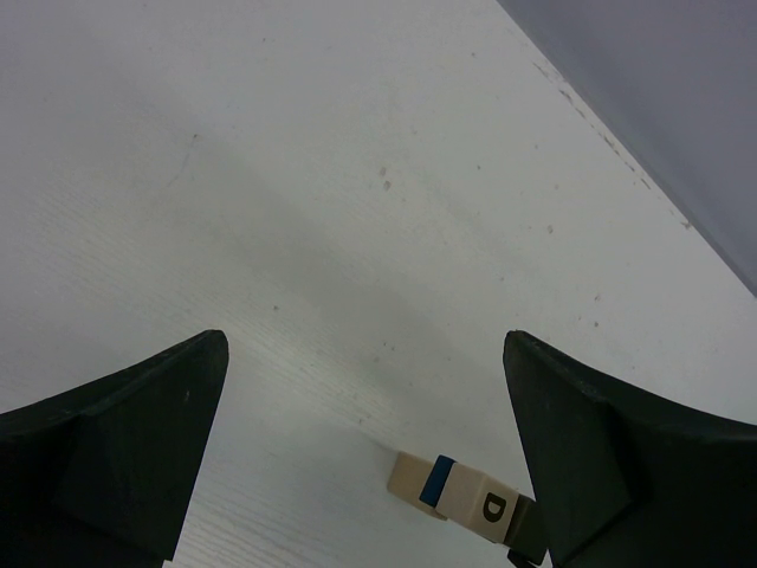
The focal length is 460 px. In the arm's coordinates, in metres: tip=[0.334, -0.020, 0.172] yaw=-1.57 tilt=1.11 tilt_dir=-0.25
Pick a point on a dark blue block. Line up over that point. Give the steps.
Dark blue block: pixel (438, 478)
Where the gripper would land: (245, 374)
Error right in the image ~ 0.118 m
Error up in the image ~ -0.066 m
Image right, in the arm's axes = (cos(yaw), sin(yaw)) = (cos(-1.57), sin(-1.57)) = (0.001, -1.000)
Image up, in the arm's axes = (-sin(yaw), cos(yaw)) = (1.000, 0.001)
Move = error right * image right + error up * image up = 0.118 * (0.001, -1.000) + (-0.066) * (1.000, 0.001) = (-0.066, -0.118) m
Target = tip + move = (0.334, -0.020) + (-0.066, -0.118) = (0.268, -0.138) m
Distance to move = sqrt((-0.066)**2 + (-0.118)**2) = 0.135 m
Lined up before the move (within 0.02 m)? 0.135 >= 0.02, so no
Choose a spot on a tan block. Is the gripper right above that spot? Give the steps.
Tan block: pixel (477, 502)
Where the gripper would land: (245, 374)
Error right in the image ~ 0.122 m
Error up in the image ~ -0.075 m
Image right, in the arm's axes = (cos(yaw), sin(yaw)) = (cos(-1.57), sin(-1.57)) = (0.001, -1.000)
Image up, in the arm's axes = (-sin(yaw), cos(yaw)) = (1.000, 0.001)
Move = error right * image right + error up * image up = 0.122 * (0.001, -1.000) + (-0.075) * (1.000, 0.001) = (-0.075, -0.122) m
Target = tip + move = (0.334, -0.020) + (-0.075, -0.122) = (0.259, -0.142) m
Distance to move = sqrt((-0.075)**2 + (-0.122)**2) = 0.143 m
Lined up (within 0.02 m)? 0.143 >= 0.02, so no
